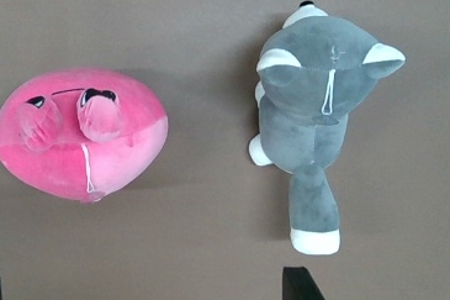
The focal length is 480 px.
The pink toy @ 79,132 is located 30.6 cm from the end effector's fingertips.
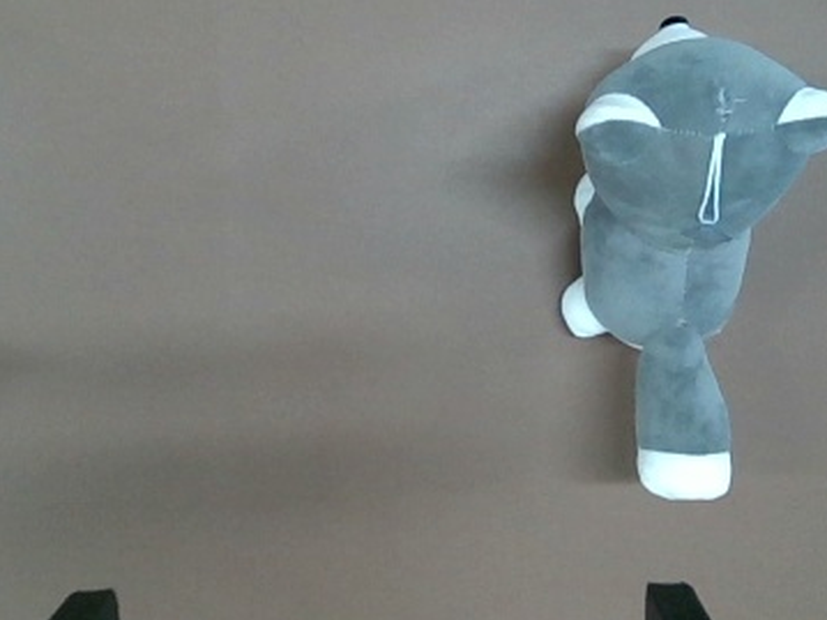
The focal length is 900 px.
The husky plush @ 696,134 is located 33.5 cm from the end effector's fingertips.
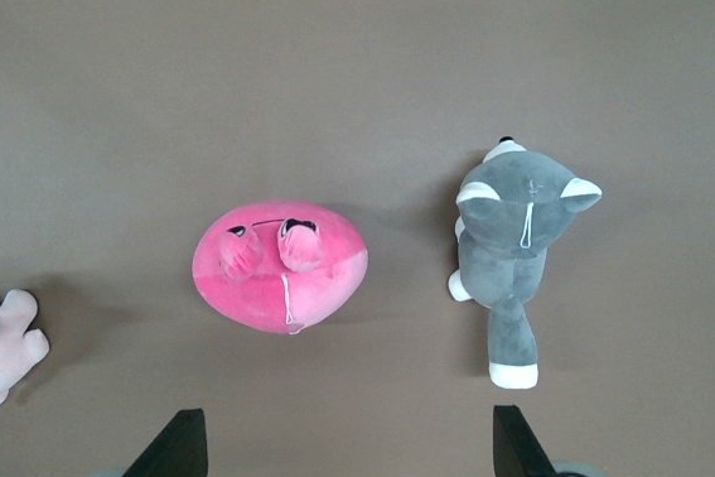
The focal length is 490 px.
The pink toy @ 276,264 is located 32.1 cm from the end effector's fingertips.
